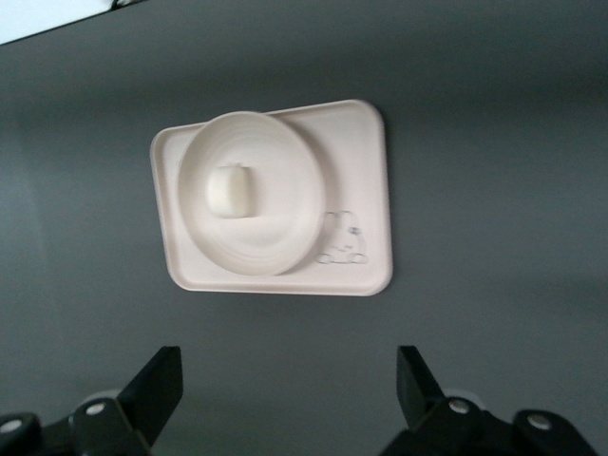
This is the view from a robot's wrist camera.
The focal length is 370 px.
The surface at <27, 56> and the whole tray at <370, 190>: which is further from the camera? the surface at <27, 56>
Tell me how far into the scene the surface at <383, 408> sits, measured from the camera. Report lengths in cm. roughly 45.2 centimetres
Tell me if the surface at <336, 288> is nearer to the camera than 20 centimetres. no
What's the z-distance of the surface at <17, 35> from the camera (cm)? roughly 53.5 centimetres
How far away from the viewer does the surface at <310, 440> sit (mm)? roughly 494 millimetres
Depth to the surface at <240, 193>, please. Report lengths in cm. roughly 43.6 centimetres
